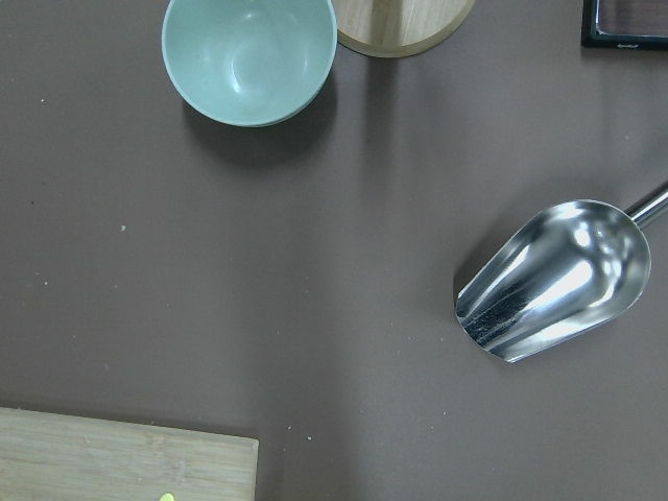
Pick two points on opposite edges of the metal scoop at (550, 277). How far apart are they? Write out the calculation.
True span ≈ 14.6 cm
Endpoints: (458, 321), (642, 234)
Apparent span = √((642 - 458)² + (321 - 234)²) = 204 px
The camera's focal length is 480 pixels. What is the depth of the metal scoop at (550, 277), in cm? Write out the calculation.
Distance from the camera = focal length · true span / apparent span = 480 · 14.6 / 204 = 34.4 cm
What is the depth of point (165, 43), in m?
0.362
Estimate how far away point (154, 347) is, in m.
0.422
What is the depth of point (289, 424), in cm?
41.2
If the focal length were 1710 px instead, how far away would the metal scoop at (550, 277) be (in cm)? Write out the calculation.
Distance from the camera = focal length · true span / apparent span = 1710 · 14.6 / 204 = 122.4 cm
